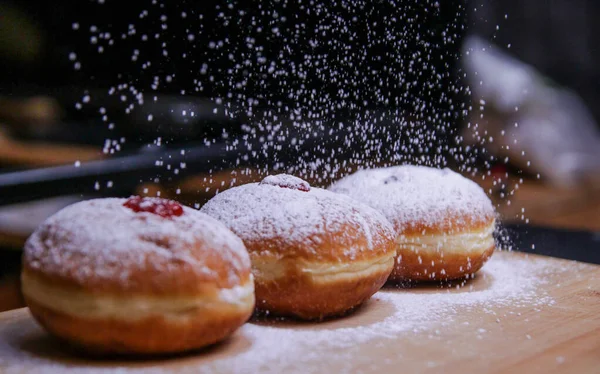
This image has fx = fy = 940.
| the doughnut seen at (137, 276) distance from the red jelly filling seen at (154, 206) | 40 millimeters |
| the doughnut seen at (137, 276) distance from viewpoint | 335 millimeters |
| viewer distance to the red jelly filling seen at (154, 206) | 367 millimeters |
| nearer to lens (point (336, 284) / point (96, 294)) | Point (96, 294) |
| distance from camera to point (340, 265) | 399 millimeters |
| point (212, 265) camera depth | 351 millimeters |
